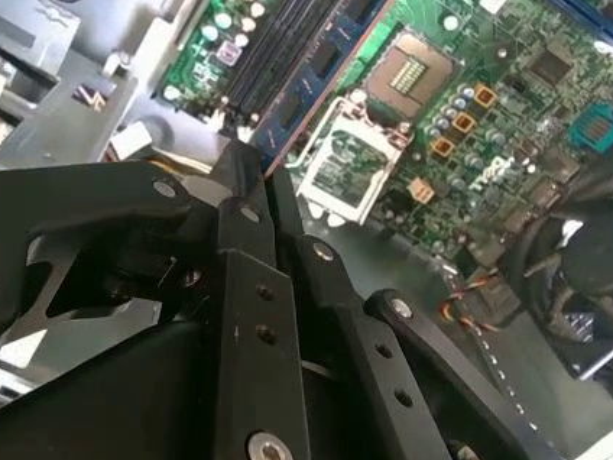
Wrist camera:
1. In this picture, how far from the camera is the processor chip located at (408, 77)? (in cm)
That's 33.0cm.
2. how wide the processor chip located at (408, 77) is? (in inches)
1.5in wide.
